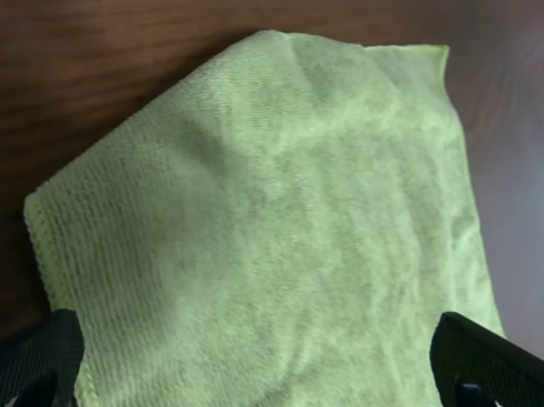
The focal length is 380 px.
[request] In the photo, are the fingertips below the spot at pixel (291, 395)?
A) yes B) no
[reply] B) no
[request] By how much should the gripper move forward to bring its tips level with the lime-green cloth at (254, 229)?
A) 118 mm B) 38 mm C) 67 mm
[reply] C) 67 mm
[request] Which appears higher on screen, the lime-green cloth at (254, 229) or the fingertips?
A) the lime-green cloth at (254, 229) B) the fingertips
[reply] A) the lime-green cloth at (254, 229)
